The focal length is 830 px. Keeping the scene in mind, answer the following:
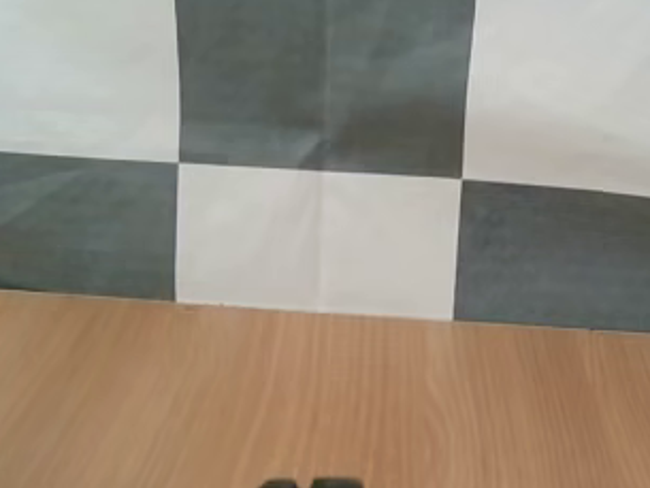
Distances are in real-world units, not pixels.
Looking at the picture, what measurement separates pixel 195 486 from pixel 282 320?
0.460 feet

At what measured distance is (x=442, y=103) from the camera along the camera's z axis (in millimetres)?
439

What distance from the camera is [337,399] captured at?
40.0 cm

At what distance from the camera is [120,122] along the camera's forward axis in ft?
1.532

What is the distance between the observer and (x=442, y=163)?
449 mm

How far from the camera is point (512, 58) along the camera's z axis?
424 millimetres

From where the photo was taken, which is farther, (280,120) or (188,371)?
(280,120)

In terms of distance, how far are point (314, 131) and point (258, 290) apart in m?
0.097

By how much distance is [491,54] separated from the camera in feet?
1.397

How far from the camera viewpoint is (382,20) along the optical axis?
0.432 m

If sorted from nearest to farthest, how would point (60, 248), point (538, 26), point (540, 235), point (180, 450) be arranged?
point (180, 450), point (538, 26), point (540, 235), point (60, 248)

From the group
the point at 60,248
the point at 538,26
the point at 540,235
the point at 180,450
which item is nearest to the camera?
the point at 180,450

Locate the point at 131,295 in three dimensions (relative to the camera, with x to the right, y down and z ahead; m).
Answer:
(-0.111, 0.030, 0.487)

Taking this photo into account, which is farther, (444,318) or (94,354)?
(444,318)

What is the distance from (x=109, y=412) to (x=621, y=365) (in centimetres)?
26.1

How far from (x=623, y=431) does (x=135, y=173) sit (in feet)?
0.961

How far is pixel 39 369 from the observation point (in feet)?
1.376

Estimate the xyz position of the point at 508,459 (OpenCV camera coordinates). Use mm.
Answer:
(82, 96, 359)

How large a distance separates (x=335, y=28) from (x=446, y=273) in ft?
0.479

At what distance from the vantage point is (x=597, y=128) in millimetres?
425

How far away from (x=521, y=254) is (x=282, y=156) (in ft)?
0.469

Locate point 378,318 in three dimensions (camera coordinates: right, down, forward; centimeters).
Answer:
(3.1, 4.3, 47.2)
